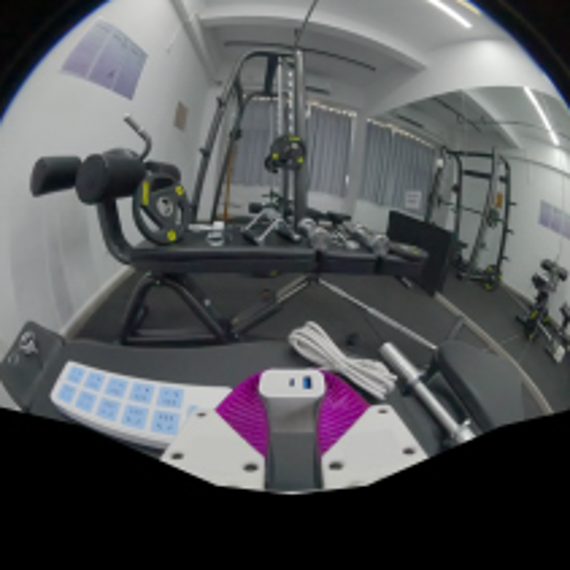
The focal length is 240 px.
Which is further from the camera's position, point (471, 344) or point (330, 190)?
point (330, 190)

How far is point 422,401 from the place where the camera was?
0.382 m

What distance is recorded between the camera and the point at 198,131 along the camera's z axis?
9.557ft

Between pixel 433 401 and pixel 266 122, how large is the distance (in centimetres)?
461.1

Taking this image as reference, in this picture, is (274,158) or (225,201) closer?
(274,158)

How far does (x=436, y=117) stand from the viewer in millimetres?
3163

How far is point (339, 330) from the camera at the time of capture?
1485mm

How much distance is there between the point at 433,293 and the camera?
2.096 m

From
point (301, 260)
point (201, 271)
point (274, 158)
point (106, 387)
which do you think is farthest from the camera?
point (274, 158)

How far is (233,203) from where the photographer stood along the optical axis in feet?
14.029

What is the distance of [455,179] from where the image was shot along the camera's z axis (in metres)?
3.656

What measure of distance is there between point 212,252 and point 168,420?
0.543 metres

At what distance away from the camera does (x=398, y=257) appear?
2.725 feet

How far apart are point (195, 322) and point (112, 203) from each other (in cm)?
87.2

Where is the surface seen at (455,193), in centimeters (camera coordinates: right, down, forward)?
(359.4, -193.5, 374.2)

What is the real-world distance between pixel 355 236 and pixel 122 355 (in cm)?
93.7

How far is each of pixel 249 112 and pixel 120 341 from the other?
14.088 ft

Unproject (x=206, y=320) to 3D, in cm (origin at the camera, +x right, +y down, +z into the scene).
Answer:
(-31.9, 14.3, 92.2)

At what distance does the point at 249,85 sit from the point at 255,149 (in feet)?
4.327

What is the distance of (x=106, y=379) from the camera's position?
248 mm

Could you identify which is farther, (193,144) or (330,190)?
(330,190)

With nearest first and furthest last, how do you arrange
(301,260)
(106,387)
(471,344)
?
1. (106,387)
2. (301,260)
3. (471,344)

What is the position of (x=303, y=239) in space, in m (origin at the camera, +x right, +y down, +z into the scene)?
(0.069, -0.170, 0.862)
